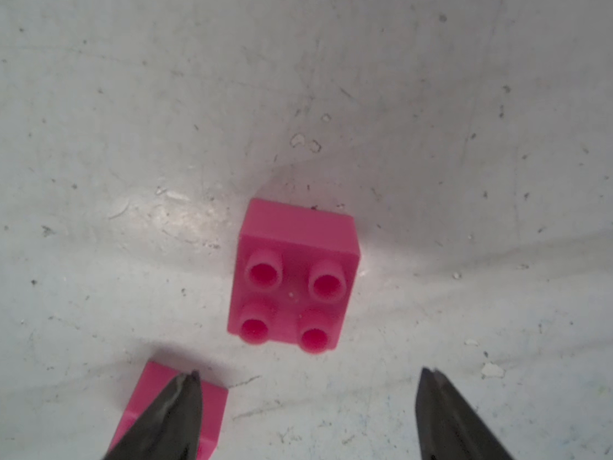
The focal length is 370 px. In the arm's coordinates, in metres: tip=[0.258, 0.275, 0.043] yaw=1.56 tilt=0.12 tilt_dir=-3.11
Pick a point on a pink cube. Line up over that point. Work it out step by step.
Pink cube: at (296, 251)
Where the gripper would land: (311, 365)
Error right in the image ~ -0.004 m
Error up in the image ~ 0.032 m
Image right, in the arm's axes = (cos(yaw), sin(yaw)) = (cos(1.56), sin(1.56)) = (0.011, 1.000)
Image up, in the arm's axes = (-sin(yaw), cos(yaw)) = (-1.000, 0.011)
Move = error right * image right + error up * image up = -0.004 * (0.011, 1.000) + 0.032 * (-1.000, 0.011) = (-0.032, -0.004) m
New position = tip + move = (0.258, 0.275) + (-0.032, -0.004) = (0.226, 0.271) m
Length of the move = sqrt((-0.032)**2 + (-0.004)**2) = 0.032 m
Lined up before the move (within 0.02 m)? 0.032 >= 0.02, so no
